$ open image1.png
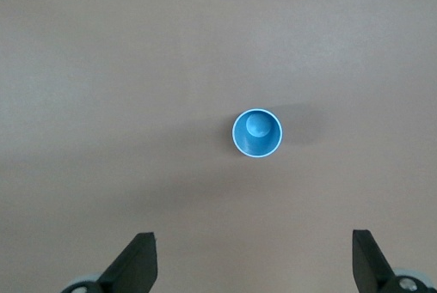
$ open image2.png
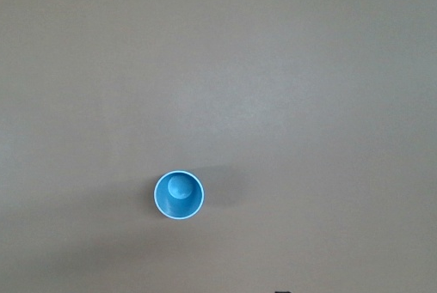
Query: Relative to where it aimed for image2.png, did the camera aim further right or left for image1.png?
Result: left
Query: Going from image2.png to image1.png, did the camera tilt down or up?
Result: down
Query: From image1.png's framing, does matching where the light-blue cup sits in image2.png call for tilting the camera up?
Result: yes
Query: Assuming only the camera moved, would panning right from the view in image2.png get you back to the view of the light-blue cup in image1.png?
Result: no
